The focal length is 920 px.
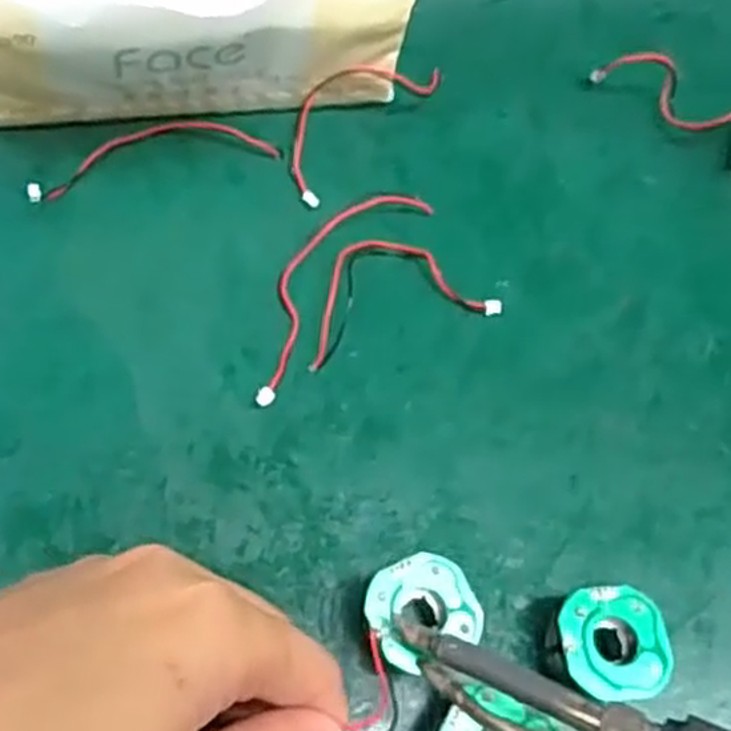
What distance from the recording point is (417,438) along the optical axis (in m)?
0.303

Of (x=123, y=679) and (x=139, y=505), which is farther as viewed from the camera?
(x=139, y=505)

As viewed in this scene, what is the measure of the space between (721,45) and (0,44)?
0.956 ft

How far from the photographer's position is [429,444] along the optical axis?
0.994ft

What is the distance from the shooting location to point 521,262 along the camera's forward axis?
0.336 meters

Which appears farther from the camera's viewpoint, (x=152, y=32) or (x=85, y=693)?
(x=152, y=32)

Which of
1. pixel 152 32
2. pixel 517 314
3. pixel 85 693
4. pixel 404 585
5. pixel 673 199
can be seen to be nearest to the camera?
pixel 85 693

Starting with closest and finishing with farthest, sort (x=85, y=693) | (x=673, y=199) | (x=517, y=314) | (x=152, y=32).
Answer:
1. (x=85, y=693)
2. (x=152, y=32)
3. (x=517, y=314)
4. (x=673, y=199)

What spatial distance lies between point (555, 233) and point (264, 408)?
0.129m

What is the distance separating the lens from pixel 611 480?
1.010ft

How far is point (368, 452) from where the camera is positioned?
0.299 m

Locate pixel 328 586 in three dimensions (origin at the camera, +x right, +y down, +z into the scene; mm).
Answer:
(-12, 67, 280)

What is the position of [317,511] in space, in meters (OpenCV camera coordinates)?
(-0.015, 0.045, 0.288)

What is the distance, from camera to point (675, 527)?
0.305 m

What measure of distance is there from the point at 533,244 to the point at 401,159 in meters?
0.059

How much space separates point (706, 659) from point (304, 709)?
0.469ft

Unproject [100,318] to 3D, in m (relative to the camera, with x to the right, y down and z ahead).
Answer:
(-0.090, -0.016, 0.304)

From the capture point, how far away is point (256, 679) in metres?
0.184

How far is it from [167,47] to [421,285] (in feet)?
0.390

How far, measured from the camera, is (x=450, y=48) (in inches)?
14.60

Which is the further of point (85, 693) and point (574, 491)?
point (574, 491)

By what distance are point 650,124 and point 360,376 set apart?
167mm

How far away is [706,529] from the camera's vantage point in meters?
0.307
